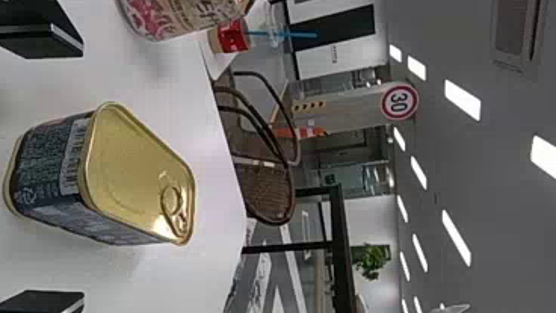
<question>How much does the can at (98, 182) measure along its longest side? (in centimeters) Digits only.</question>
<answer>10.6</answer>
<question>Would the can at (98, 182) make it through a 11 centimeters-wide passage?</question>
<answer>Yes.</answer>
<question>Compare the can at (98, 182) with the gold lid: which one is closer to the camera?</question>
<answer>can</answer>
